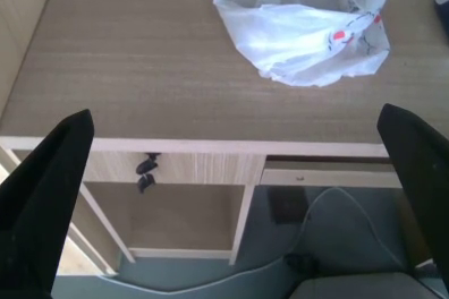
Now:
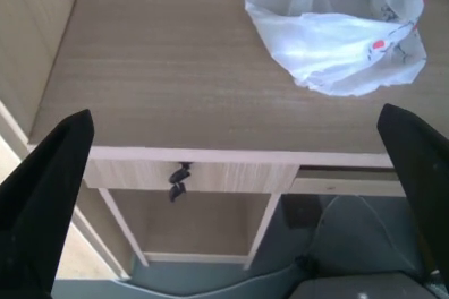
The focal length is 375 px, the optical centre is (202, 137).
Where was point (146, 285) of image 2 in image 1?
[133, 281]
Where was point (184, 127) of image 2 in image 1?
[149, 118]
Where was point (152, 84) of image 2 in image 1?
[120, 77]
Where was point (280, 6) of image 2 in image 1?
[250, 0]
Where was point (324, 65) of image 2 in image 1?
[286, 55]
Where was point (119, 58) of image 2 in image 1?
[89, 52]
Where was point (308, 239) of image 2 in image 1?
[294, 234]
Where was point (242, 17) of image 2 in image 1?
[211, 11]
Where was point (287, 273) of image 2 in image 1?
[272, 268]
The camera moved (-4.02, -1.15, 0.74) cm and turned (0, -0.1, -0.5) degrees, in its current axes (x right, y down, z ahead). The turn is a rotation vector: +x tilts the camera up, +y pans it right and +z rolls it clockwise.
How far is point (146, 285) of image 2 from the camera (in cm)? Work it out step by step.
In image 1: (133, 281)
Lens distortion: small
Corrected for the turn = (133, 281) rotated by (0, 0.1, 0.5) degrees = (132, 280)
Shift in x = 132 - 146 = -14 px
Pixels from centre = 132 - 202 = -70 px
Depth = (focal length * move right - pixels from centre * move ahead) / shift = (375 * (-4.02) - (-70) * 0.74) / (-14) = (-1507.5 - (-51.8)) / (-14) = -1455.7 / (-14) = 104.0 cm
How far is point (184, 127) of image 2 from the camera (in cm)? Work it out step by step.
In image 1: (149, 118)
Lens distortion: small
Corrected for the turn = (149, 118) rotated by (0, 0.1, 0.5) degrees = (150, 118)
Shift in x = 150 - 184 = -34 px
Pixels from centre = 150 - 202 = -52 px
Depth = (focal length * move right - pixels from centre * move ahead) / shift = (375 * (-4.02) - (-52) * 0.74) / (-34) = (-1507.5 - (-38.48)) / (-34) = -1469.02 / (-34) = 43.2 cm
